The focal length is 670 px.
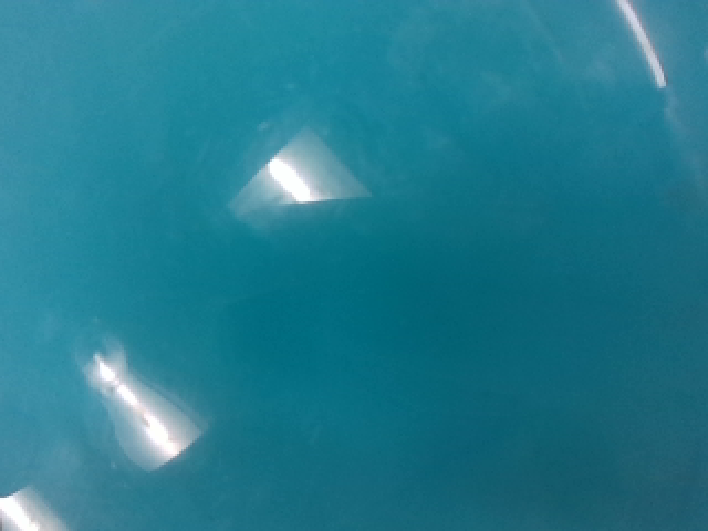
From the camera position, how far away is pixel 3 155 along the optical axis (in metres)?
0.09
